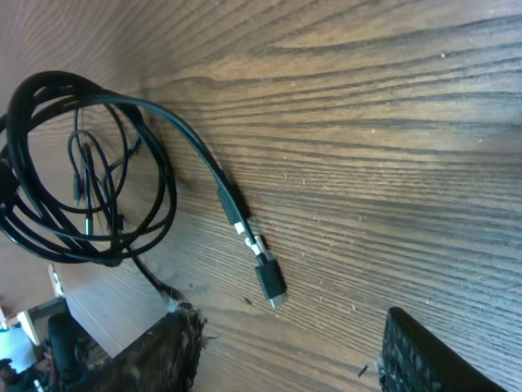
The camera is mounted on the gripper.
Which sideways error, left or right from the camera's view, does the gripper have when the coil located at (72, 163) is the reference?
[A] right
[B] left
-> [A]
If I crop a thin strip at a time from the right side, which of the silvery-tipped plug located at (269, 285) or the coil located at (72, 163) stays in the picture longer?
[A] the silvery-tipped plug
[B] the coil
-> [B]
Relative to the coil located at (72, 163), does the silvery-tipped plug located at (269, 285) belong to the background or the foreground of the shot?
[A] the foreground
[B] the background
-> [A]
Viewing this photo on a small screen that starts at the top and scrolls down, which of the coil located at (72, 163) or the silvery-tipped plug located at (269, 285) comes into view last?
[A] the silvery-tipped plug
[B] the coil
-> [A]
In a depth map from this camera where larger values mean farther, would the silvery-tipped plug located at (269, 285) have a smaller value than the coil located at (72, 163)?
[A] no
[B] yes
-> [B]
